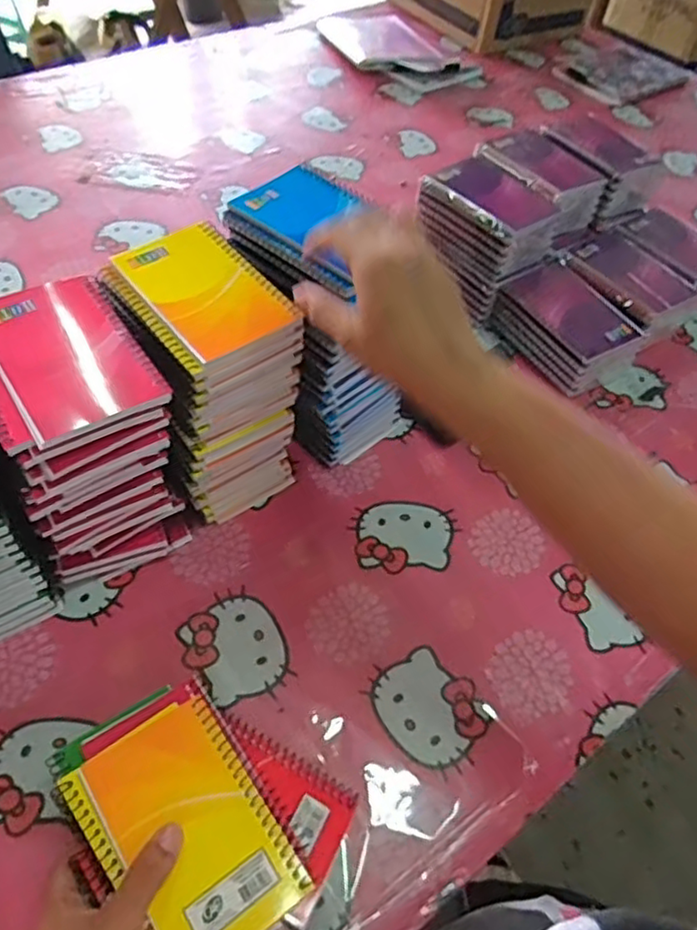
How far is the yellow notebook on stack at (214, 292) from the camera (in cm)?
45.8
